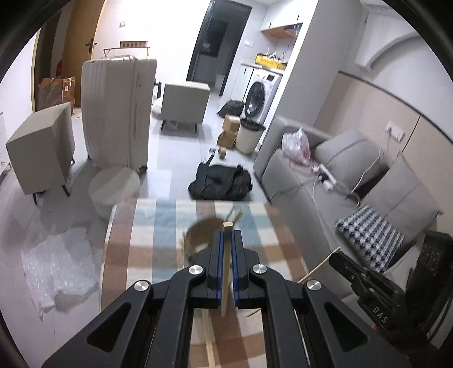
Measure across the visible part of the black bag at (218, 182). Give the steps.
Real span ~ 34.9 cm
Opposite edges: (196, 174), (246, 194)
Span in pixels = sqrt((246 - 196)**2 + (194 - 174)**2) = 54 px
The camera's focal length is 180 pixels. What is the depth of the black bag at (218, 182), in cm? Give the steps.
Depth = focal length * real span / span in pixels = 180 * 34.9 / 54 = 116.3 cm
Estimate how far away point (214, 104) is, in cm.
268.9
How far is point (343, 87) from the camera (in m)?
1.178
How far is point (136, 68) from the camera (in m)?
0.556
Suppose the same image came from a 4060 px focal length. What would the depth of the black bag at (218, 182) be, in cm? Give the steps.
Depth = focal length * real span / span in pixels = 4060 * 34.9 / 54 = 2624.0 cm
